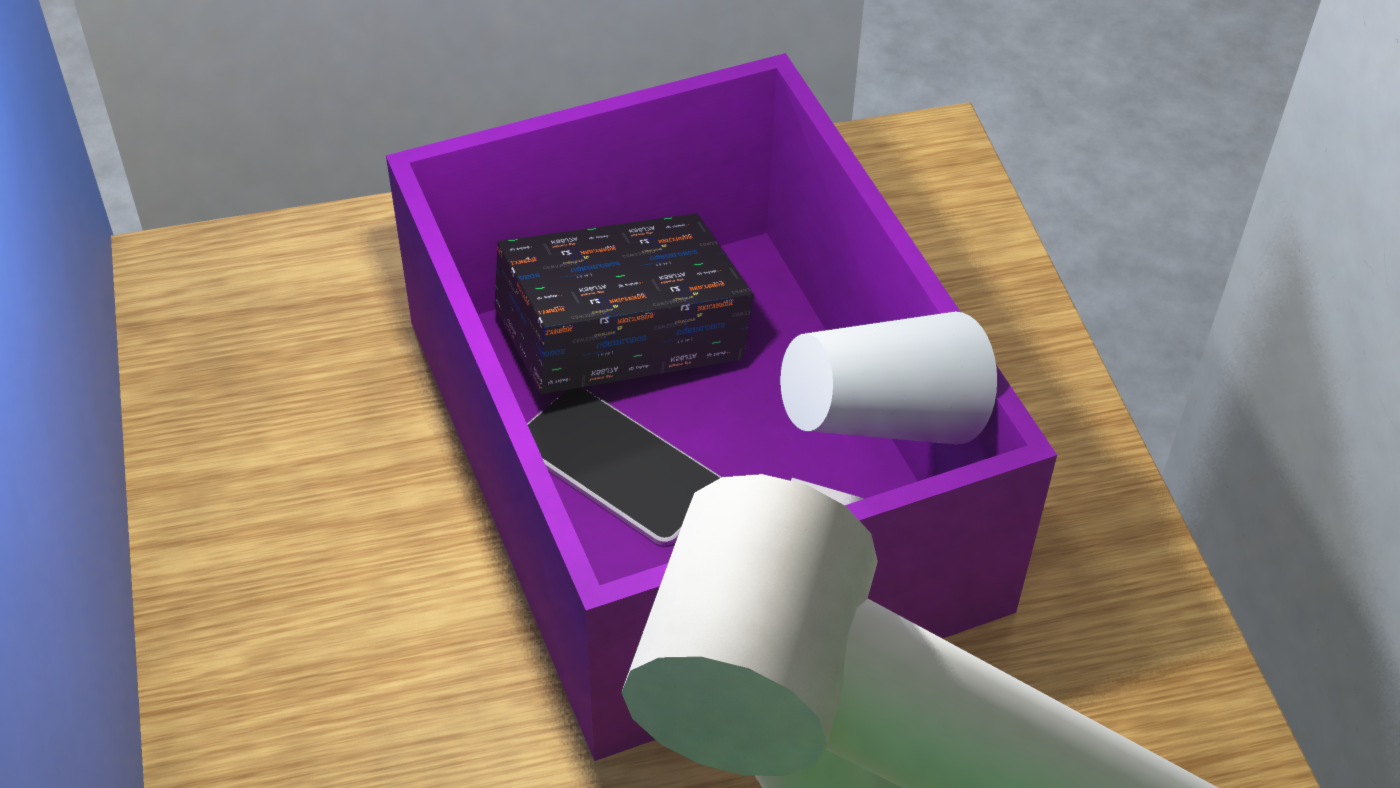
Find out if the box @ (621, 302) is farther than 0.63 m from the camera Yes
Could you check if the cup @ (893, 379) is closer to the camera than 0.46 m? No
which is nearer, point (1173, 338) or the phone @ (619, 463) The phone @ (619, 463)
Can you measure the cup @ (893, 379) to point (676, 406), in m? 0.28 m
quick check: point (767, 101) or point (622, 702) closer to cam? Point (622, 702)
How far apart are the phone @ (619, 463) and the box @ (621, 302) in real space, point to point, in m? 0.11 m
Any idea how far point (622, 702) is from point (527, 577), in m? 0.13 m
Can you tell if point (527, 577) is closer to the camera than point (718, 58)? Yes
